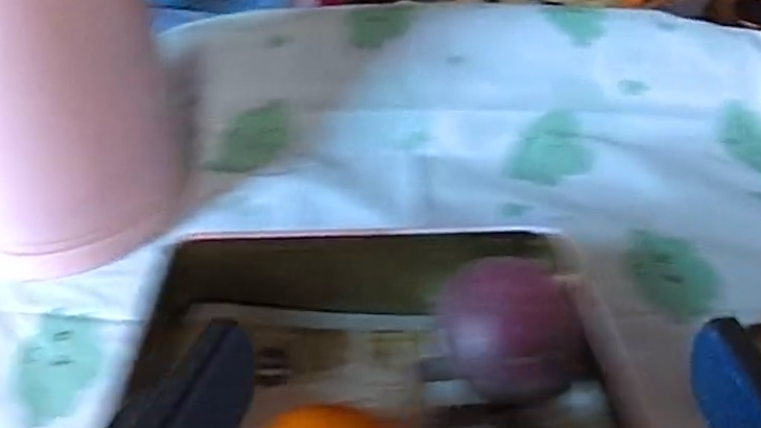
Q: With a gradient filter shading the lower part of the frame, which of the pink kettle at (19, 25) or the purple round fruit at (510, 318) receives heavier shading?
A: the purple round fruit
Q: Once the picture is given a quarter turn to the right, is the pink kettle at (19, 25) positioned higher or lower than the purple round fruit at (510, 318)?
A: higher
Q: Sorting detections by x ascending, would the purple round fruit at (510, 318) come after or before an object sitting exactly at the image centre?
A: after
